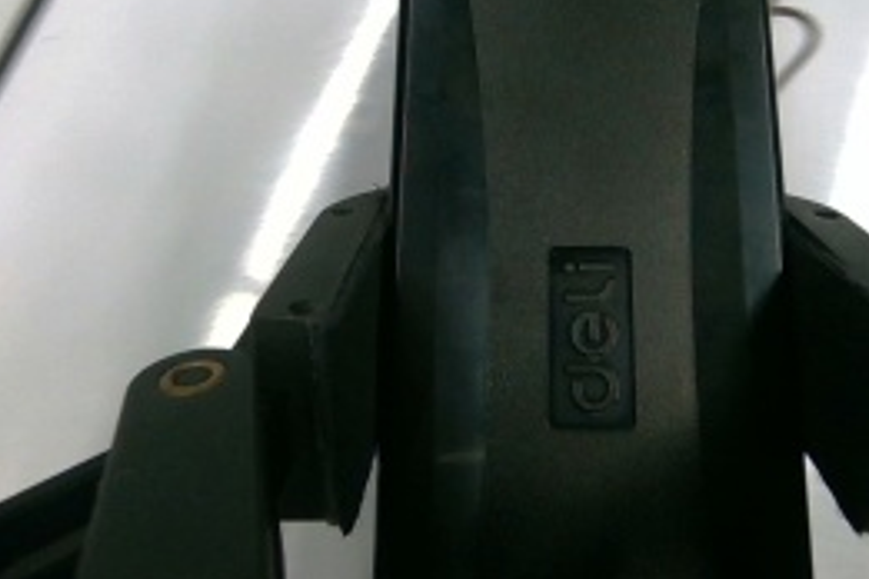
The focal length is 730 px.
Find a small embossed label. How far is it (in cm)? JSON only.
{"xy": [587, 314], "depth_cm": 7.7}
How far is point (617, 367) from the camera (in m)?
0.076
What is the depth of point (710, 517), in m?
0.073
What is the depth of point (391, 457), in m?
0.075
